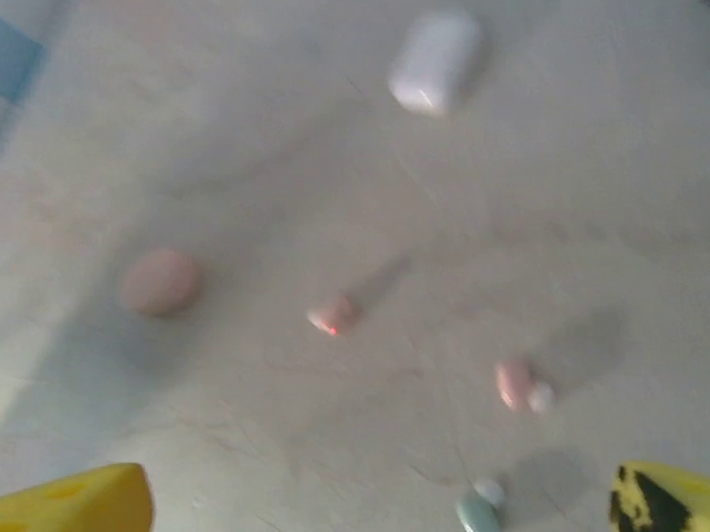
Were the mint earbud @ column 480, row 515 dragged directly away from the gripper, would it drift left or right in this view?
right
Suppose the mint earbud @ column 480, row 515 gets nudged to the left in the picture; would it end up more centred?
yes
